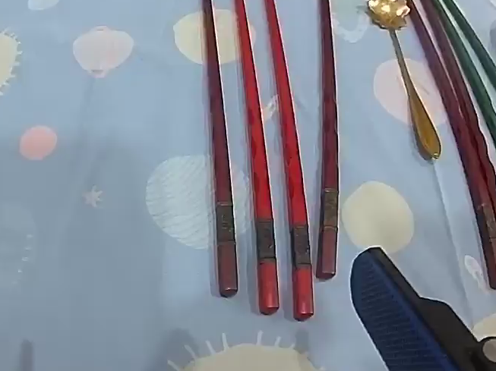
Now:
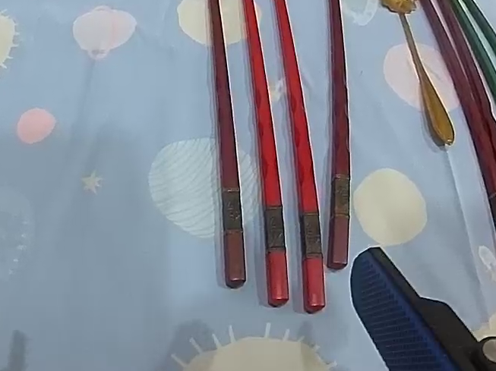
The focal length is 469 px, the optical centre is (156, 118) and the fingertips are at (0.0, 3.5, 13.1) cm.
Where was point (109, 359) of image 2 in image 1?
[109, 364]
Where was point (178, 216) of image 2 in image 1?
[173, 228]
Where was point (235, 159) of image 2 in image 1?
[228, 174]
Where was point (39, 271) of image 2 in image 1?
[43, 282]
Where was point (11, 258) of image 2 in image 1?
[15, 269]
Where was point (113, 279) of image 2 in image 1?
[112, 289]
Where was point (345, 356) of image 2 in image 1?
[334, 362]
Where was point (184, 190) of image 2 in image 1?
[180, 204]
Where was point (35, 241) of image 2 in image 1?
[38, 253]
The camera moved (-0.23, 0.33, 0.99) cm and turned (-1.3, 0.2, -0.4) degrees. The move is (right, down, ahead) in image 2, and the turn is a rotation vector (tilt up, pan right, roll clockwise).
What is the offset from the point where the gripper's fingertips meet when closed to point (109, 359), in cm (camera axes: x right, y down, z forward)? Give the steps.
Same point in image 1: (109, 364)
Lens distortion: too large to triangulate
Depth ≈ 15.5 cm
Right of the camera ≈ -1.7 cm
Down from the camera ≈ 8.9 cm
Offset = (right, down, depth) - fingertips = (-1.7, 8.9, 15.5) - (0.0, 3.5, 13.1) = (-1.7, 5.4, 2.4) cm
Between the fingers? no
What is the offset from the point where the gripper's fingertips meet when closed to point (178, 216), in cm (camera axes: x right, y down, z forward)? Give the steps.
Same point in image 1: (173, 228)
Lens distortion: small
Corrected for the turn = (173, 228) rotated by (1.3, -0.2, 0.4) degrees = (171, 217)
Disparity in x = 171 - 178 = -7 px, too small to triangulate
Depth ≈ 18.7 cm
Right of the camera = (x - centre x) × depth / focal length = (178 - 156) × 18.7 / 469 = 0.9 cm
Down from the camera = (y - centre y) × depth / focal length = (216 - 118) × 18.7 / 469 = 3.9 cm
Offset = (right, down, depth) - fingertips = (0.9, 3.9, 18.7) - (0.0, 3.5, 13.1) = (0.9, 0.4, 5.6) cm
Between the fingers? no
